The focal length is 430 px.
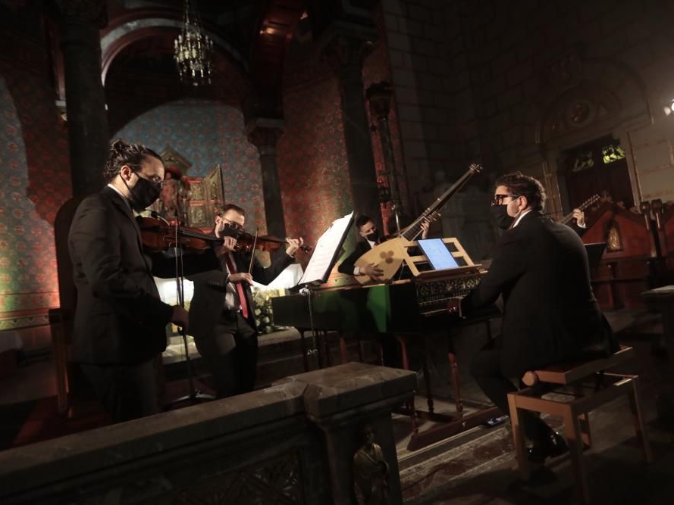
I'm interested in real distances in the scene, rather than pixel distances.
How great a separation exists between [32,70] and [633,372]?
11.3 meters

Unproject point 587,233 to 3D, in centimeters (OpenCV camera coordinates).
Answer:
(393, -30, 671)

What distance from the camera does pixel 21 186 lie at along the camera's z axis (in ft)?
27.5

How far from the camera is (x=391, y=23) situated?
9.34 m

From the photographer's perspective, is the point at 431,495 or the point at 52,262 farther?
the point at 52,262

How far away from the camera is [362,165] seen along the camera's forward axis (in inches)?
252

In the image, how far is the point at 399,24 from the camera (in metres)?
9.40

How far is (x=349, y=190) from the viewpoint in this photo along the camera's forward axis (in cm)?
1095

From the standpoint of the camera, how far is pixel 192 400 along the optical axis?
350 centimetres

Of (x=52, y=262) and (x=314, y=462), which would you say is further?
(x=52, y=262)

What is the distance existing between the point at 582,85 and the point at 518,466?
8.26 metres

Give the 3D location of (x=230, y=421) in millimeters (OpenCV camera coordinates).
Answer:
(-291, 464, 1179)

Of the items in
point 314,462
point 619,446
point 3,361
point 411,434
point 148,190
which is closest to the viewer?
point 314,462

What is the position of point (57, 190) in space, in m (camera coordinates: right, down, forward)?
(-5.88, -1.31, 9.05)

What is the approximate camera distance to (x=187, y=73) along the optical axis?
11676 millimetres

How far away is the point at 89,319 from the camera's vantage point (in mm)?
1694

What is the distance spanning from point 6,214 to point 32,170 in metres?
1.10

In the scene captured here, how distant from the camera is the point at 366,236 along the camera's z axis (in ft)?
14.3

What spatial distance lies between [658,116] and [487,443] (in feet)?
24.0

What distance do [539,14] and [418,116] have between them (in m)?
3.05

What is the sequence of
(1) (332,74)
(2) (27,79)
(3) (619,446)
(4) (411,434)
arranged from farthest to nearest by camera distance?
(1) (332,74), (2) (27,79), (4) (411,434), (3) (619,446)

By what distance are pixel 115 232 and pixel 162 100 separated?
36.9 ft

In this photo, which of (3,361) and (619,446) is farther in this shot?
(3,361)
